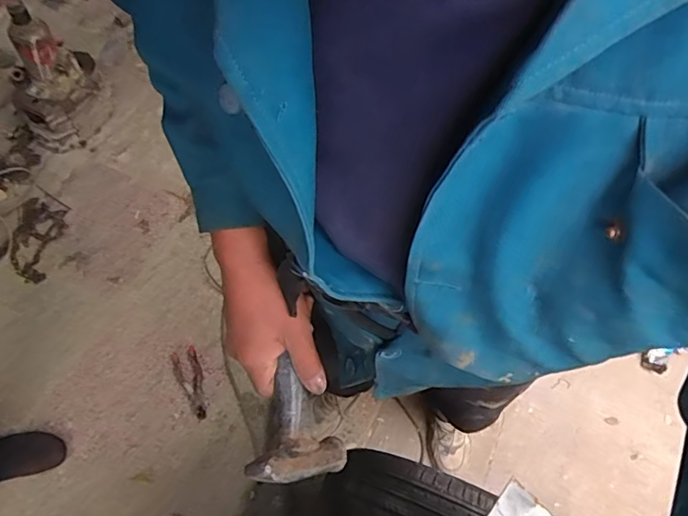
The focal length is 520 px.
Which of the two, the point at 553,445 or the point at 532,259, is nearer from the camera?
the point at 532,259

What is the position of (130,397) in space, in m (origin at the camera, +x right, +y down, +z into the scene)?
(-0.559, 0.366, 1.358)

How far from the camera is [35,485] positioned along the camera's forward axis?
1273mm

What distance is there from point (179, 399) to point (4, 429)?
418 mm

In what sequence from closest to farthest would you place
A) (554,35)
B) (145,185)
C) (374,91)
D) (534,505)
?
(554,35) < (374,91) < (534,505) < (145,185)

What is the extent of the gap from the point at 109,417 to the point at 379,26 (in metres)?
1.381

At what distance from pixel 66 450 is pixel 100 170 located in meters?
0.852

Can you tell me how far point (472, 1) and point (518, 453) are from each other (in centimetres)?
140.0

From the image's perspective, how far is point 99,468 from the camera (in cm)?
128.9

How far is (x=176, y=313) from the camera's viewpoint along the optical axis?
1.455 metres

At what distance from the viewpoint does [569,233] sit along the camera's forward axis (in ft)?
0.758

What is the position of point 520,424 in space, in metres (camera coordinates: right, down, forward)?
(0.481, 0.454, 1.418)

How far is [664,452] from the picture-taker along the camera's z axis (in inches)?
56.17

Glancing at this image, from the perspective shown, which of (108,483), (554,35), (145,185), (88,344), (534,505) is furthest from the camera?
(145,185)

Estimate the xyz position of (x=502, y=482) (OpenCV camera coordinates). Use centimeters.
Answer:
(40.2, 56.9, 131.6)

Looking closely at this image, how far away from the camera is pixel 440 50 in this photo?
200 mm

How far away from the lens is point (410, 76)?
215 millimetres

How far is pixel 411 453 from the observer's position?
1319 millimetres

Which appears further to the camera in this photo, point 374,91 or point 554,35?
point 374,91

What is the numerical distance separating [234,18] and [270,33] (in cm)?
1.5

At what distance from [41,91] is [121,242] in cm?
49.8

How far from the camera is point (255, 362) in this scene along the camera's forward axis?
0.475 meters

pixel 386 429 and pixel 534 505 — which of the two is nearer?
pixel 534 505
